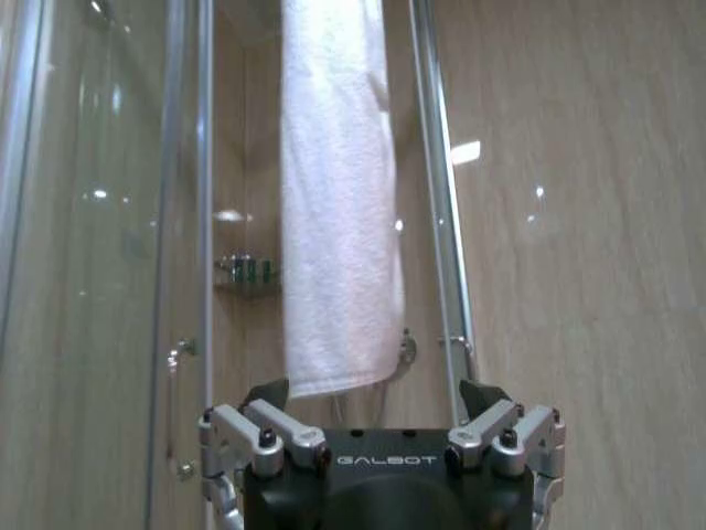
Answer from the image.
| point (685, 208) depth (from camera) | 105.3 cm |
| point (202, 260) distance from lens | 57.3 cm |
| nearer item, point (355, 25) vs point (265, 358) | point (355, 25) |
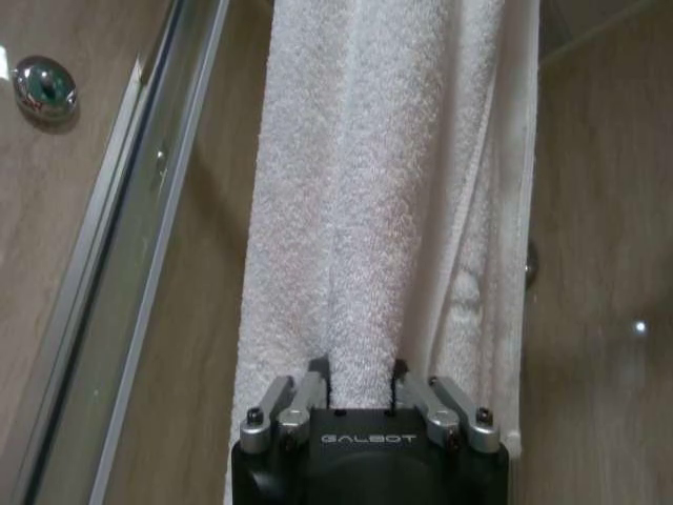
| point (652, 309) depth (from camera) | 64.5 cm |
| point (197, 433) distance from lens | 68.6 cm |
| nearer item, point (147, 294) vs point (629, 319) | point (147, 294) |
